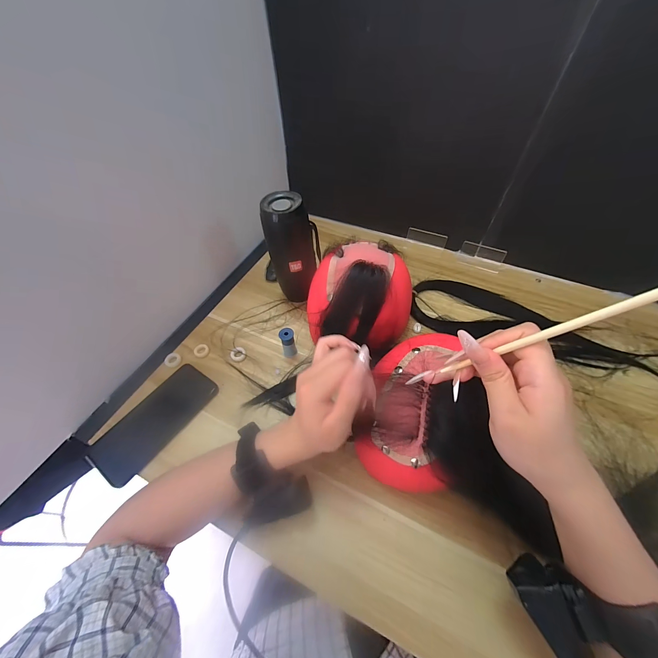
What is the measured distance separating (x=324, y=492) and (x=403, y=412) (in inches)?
5.75

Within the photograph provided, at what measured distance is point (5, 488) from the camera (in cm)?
33.7

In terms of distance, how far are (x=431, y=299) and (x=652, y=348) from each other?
0.337 metres

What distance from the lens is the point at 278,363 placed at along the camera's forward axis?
1.460ft

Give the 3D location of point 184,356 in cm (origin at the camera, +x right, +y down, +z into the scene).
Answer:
(-23.1, 4.4, 45.3)

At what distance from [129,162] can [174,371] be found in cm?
28.0

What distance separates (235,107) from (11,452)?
56.3 cm

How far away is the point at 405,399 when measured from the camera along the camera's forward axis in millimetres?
288

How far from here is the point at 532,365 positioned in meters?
0.197

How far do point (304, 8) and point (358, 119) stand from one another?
0.169 meters

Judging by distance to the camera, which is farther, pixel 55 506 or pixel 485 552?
pixel 55 506

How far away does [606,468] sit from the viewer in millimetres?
344

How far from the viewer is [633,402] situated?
0.391 m

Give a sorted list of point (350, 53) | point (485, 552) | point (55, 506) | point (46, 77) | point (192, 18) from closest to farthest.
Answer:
point (46, 77)
point (485, 552)
point (192, 18)
point (350, 53)
point (55, 506)

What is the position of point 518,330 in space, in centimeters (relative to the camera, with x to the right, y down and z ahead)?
(13.8, 0.1, 20.7)

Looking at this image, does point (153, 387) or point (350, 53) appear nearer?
point (153, 387)

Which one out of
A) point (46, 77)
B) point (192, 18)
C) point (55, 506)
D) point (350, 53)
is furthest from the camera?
point (55, 506)

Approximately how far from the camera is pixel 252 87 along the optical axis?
481 mm

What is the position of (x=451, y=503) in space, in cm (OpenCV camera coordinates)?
(13.5, 19.4, 31.6)

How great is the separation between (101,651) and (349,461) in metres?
0.244

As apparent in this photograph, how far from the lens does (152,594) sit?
0.736 feet

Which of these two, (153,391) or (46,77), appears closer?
(46,77)

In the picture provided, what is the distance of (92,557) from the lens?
0.245 m
